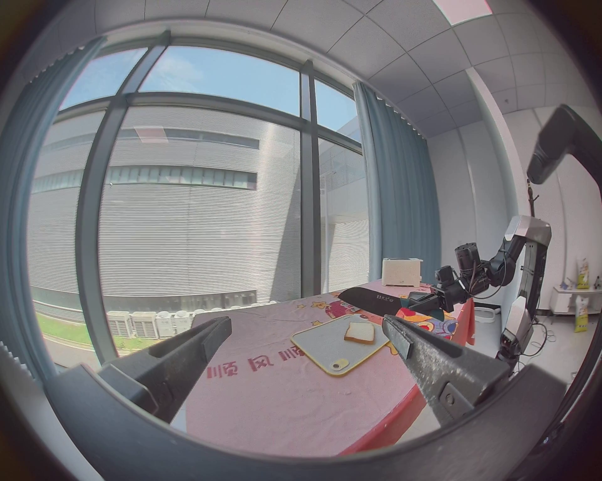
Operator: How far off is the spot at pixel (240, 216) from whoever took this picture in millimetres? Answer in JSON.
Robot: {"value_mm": 1030}
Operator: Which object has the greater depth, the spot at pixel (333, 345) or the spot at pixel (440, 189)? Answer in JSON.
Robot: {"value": "spot at pixel (440, 189)"}
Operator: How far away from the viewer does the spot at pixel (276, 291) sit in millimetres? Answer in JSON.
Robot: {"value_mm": 1155}
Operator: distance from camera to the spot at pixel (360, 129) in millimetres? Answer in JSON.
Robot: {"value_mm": 1444}
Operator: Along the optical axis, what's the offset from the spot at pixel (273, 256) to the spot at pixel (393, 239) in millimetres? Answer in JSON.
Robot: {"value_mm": 179}
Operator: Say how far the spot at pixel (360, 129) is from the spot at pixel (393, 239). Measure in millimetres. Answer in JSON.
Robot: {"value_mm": 1164}
